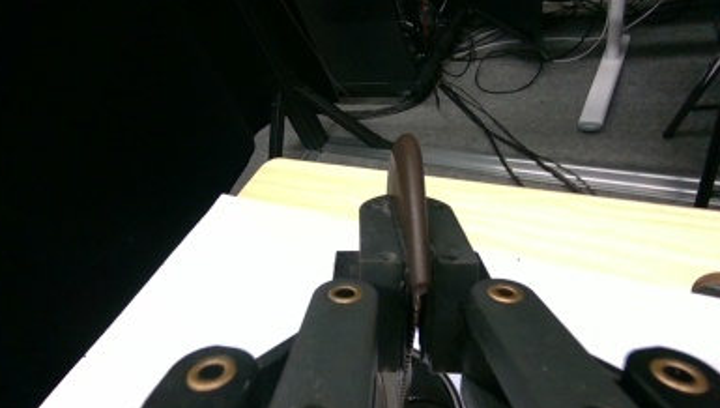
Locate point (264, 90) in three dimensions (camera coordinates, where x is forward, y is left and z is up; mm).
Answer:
(1559, 363, 432)

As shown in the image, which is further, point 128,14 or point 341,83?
point 341,83

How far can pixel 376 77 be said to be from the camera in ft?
5.358

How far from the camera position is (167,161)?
1.287 meters

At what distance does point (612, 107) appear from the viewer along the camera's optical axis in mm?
1277

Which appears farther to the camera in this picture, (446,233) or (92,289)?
(92,289)

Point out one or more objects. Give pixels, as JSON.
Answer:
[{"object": "brown pen", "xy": [408, 206]}]

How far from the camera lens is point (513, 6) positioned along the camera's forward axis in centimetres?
154.2

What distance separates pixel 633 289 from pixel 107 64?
126.7cm

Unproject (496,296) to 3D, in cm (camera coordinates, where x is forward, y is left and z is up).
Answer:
(7.0, -2.4, -1.6)

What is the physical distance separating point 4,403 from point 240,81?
115.1 cm

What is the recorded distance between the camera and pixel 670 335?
26.8 cm

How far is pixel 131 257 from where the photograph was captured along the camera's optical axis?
1.210 m

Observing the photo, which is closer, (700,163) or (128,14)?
(700,163)

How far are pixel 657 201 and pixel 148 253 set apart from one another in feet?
4.718

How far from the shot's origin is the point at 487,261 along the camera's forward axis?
0.354m

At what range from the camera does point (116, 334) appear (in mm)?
456

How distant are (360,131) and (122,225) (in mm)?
835
